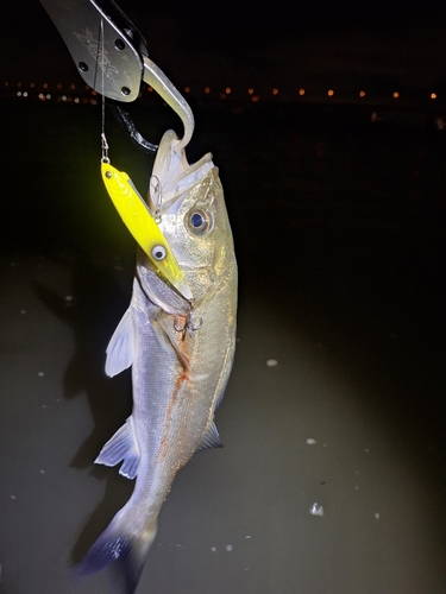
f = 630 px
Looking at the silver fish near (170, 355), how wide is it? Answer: 5 inches.
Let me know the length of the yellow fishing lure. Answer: 5 inches.
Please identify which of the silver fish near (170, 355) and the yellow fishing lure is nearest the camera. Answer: The yellow fishing lure.
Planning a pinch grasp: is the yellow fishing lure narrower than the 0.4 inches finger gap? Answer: No.
